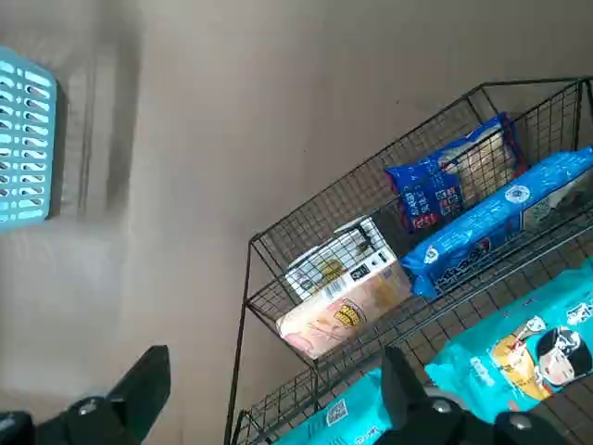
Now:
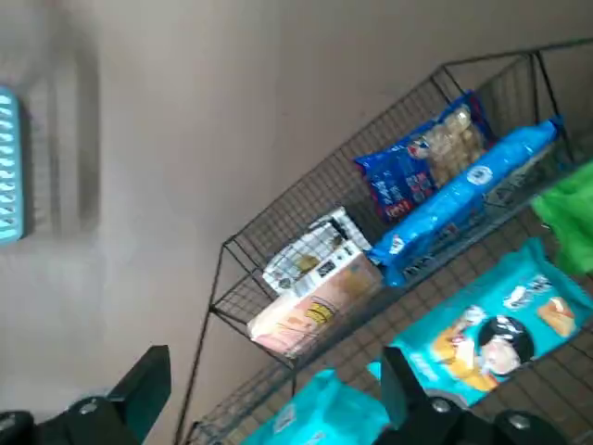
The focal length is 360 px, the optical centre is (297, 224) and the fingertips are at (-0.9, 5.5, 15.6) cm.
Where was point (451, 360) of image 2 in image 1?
[510, 367]
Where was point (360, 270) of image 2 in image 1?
[392, 277]
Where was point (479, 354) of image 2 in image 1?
[537, 363]
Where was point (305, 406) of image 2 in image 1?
[355, 402]
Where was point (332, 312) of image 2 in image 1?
[359, 317]
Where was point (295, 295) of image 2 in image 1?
[326, 296]
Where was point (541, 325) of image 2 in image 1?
out of view
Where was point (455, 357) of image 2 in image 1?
[514, 364]
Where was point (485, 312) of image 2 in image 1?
[546, 324]
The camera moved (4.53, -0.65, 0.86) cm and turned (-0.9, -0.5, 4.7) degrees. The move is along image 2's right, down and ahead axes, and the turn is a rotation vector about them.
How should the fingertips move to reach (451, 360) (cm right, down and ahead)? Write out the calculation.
In image 1: (510, 367)
Lens distortion: small
With the camera's turn undone = (510, 367) rotated by (0.9, 0.5, -4.7) degrees = (524, 343)
Shift in x = 524 − 451 = 73 px
Pixels from centre = 524 − 297 = 227 px
Depth = (focal length × move right − pixels from centre × move ahead) / shift = (360 × 4.53 − 227 × 0.86) / 73 = (1630.8 − 195.22) / 73 = 1435.58 / 73 = 19.7 cm
Right of the camera ≈ 8.5 cm
Down from the camera ≈ 7.6 cm
From the fingertips = (right, down, depth) − fingertips = (8.5, 7.6, 19.7) − (-0.9, 5.5, 15.6) = (9.4, 2.1, 4.1) cm
If I closed now, would that point be between the fingertips? no
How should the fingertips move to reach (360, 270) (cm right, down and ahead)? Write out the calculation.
In image 1: (392, 277)
Lens distortion: small
With the camera's turn undone = (392, 277) rotated by (0.9, 0.5, -4.7) degrees = (399, 263)
Shift in x = 399 − 360 = 39 px
Pixels from centre = 399 − 297 = 102 px
Depth = (focal length × move right − pixels from centre × move ahead) / shift = (360 × 4.53 − 102 × 0.86) / 39 = (1630.8 − 87.72) / 39 = 1543.08 / 39 = 39.6 cm
Right of the camera = (x − centre x) × depth / focal length = (360 − 297) × 39.6 / 360 = 6.9 cm
Down from the camera = (y − centre y) × depth / focal length = (270 − 224) × 39.6 / 360 = 5.1 cm
From the fingertips = (right, down, depth) − fingertips = (6.9, 5.1, 39.6) − (-0.9, 5.5, 15.6) = (7.8, -0.4, 24.0) cm
If I closed now, would that point be between the fingertips? no
